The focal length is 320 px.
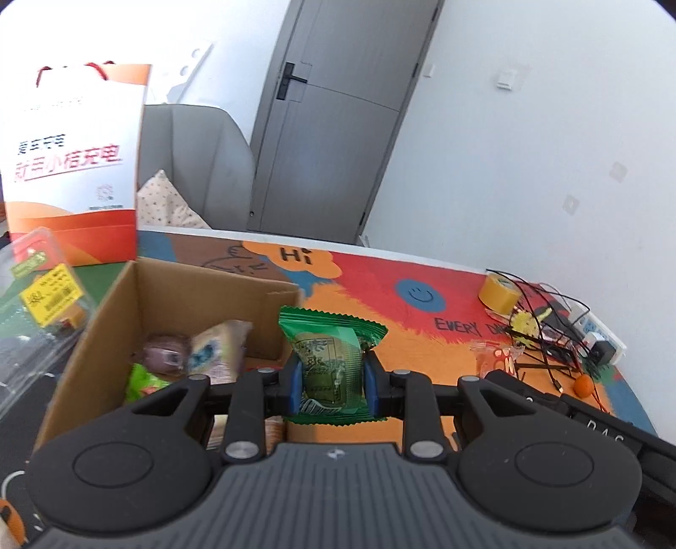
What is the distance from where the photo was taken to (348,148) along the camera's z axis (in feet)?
6.031

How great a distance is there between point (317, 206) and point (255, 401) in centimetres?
203.4

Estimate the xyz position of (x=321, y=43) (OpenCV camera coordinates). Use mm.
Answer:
(-73, -1357, 1400)

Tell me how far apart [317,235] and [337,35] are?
1.343 meters

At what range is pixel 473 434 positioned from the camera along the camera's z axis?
73 mm

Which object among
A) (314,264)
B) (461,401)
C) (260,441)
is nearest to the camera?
(260,441)

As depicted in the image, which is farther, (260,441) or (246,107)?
(246,107)

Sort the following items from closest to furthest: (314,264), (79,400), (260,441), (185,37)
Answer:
(260,441) → (79,400) → (314,264) → (185,37)

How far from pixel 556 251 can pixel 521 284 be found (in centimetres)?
22.8

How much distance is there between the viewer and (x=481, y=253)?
1.123 metres

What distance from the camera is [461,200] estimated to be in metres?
1.254

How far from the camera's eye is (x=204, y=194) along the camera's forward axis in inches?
33.61

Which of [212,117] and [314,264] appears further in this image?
[212,117]

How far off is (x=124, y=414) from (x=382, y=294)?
1.470 ft

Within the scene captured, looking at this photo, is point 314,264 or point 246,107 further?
point 246,107

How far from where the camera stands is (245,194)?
34.67 inches

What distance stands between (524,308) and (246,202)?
79.4 centimetres

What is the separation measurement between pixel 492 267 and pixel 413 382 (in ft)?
3.669

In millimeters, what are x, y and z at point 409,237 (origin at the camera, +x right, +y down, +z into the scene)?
(397, -245, 1633)

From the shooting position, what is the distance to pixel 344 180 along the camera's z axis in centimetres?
197.0

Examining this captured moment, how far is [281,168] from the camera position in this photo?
71.78 inches

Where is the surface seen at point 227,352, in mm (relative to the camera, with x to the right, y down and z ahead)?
(-82, 53, 227)

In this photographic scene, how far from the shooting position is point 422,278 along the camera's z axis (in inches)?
22.65
